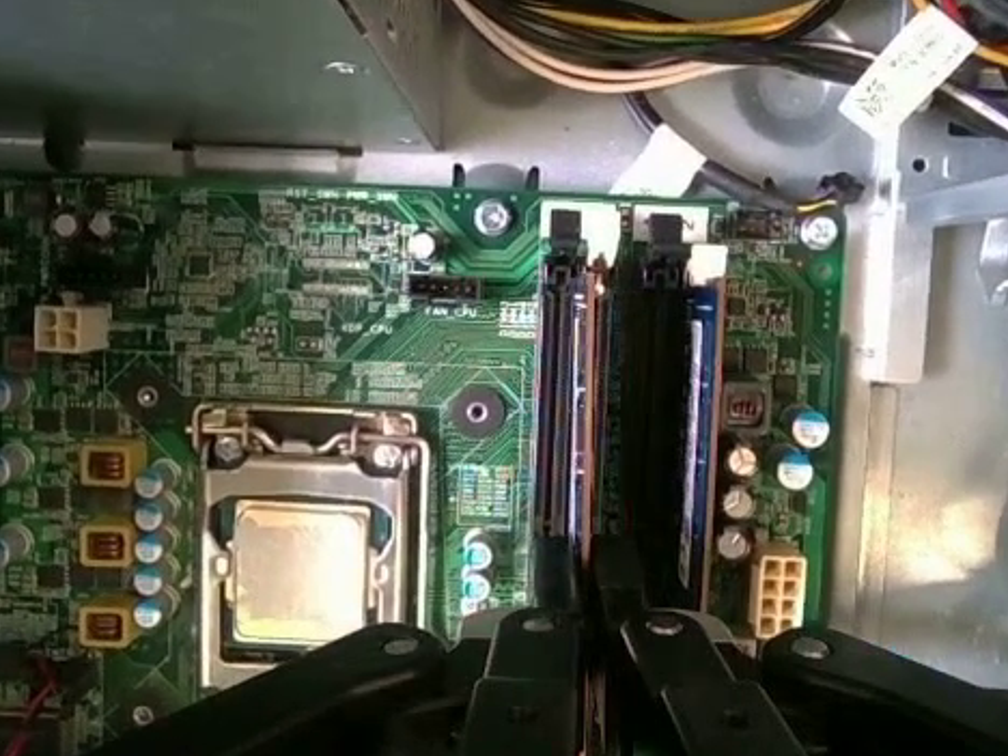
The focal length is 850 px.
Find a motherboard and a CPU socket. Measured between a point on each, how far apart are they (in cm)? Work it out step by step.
Motherboard: pixel (169, 434), depth ≈ 19.2 cm
CPU socket: pixel (313, 490), depth ≈ 18.9 cm
Offset across the image ≈ 3.6 cm
Depth offset = 19.2 - 18.9 = 0.3 cm
Total distance = √(offset across the image² + depth offset²) = √(3.6² + 0.3²) = 3.6 cm
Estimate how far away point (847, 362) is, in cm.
19.9
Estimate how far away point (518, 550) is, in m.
0.191
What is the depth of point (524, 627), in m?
0.122
